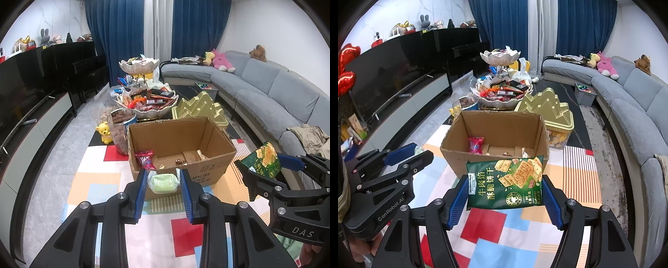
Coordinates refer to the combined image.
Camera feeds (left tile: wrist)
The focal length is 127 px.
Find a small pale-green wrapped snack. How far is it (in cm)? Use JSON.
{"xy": [163, 182], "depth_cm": 11.4}
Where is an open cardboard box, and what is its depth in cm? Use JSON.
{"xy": [208, 140], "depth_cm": 37.7}
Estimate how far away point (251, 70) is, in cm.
140.0
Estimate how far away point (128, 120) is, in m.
0.426
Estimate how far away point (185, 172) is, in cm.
11.0
